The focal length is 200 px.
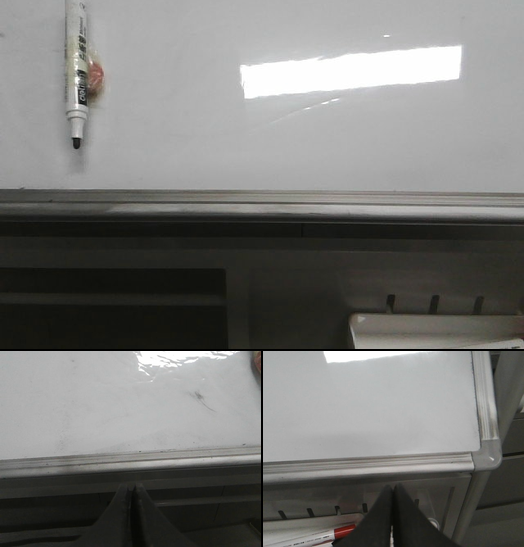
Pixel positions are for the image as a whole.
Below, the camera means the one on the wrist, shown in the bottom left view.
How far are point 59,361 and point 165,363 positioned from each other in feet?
0.382

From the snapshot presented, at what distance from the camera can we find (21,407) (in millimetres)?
214

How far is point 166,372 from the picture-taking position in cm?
21.9

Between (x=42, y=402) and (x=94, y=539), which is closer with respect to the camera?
(x=94, y=539)

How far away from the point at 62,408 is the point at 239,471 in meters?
0.188

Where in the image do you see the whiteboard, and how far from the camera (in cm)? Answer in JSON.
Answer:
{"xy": [122, 404], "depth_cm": 21.3}

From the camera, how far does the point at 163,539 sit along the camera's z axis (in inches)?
2.52

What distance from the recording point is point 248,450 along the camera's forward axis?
20.1 centimetres

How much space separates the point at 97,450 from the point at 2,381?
12.9 cm

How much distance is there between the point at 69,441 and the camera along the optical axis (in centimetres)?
20.7

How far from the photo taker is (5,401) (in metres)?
0.215

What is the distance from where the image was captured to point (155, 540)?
0.208ft

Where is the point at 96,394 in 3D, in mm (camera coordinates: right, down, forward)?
(-37, -49, 215)

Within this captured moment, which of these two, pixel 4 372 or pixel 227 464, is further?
pixel 4 372

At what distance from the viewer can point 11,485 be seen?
0.194 meters

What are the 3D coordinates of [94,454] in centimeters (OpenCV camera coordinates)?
(-3.7, 1.4, 20.3)

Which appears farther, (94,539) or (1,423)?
(1,423)

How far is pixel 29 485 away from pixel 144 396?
144mm
